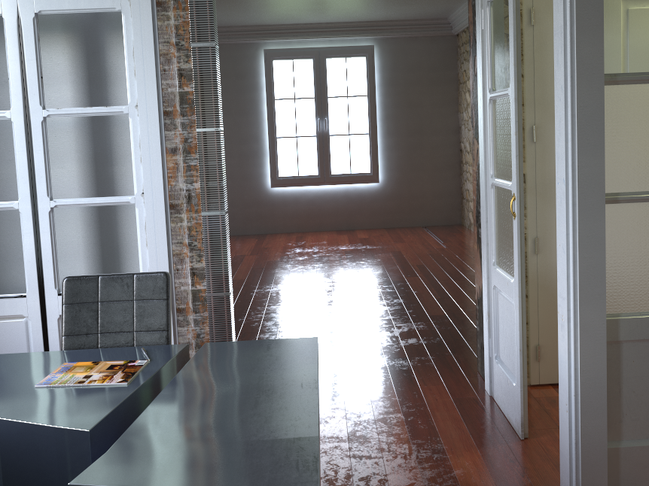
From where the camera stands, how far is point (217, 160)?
124 inches

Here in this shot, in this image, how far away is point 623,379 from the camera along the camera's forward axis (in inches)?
99.2

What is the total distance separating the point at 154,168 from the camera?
10.5ft

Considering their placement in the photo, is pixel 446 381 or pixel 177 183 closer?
pixel 177 183

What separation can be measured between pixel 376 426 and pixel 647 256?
156 centimetres

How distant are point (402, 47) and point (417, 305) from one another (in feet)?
17.0

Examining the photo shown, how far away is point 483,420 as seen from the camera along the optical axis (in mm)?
3342

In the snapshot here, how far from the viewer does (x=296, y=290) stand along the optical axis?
627 centimetres

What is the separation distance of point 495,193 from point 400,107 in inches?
256

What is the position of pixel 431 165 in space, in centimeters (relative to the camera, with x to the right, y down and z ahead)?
(157, -114, 975)

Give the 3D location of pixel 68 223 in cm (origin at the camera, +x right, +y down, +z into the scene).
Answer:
(-136, -11, 359)

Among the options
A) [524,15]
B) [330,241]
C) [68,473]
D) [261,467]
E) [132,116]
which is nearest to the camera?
[261,467]

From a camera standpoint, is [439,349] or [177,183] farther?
[439,349]

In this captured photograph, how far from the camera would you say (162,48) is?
3099 millimetres

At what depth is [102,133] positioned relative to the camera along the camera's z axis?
11.5ft

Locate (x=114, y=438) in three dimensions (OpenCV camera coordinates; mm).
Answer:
(-621, 574, 2041)

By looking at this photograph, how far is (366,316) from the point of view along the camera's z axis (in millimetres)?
5279

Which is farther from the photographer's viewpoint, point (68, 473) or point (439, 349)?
point (439, 349)

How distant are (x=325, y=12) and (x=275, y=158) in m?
2.22

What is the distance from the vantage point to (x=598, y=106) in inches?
88.2

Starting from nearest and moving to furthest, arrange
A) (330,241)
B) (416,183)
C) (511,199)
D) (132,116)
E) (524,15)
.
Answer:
(511,199) < (132,116) < (524,15) < (330,241) < (416,183)

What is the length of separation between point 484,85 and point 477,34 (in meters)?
0.27

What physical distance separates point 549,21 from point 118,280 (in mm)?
2492
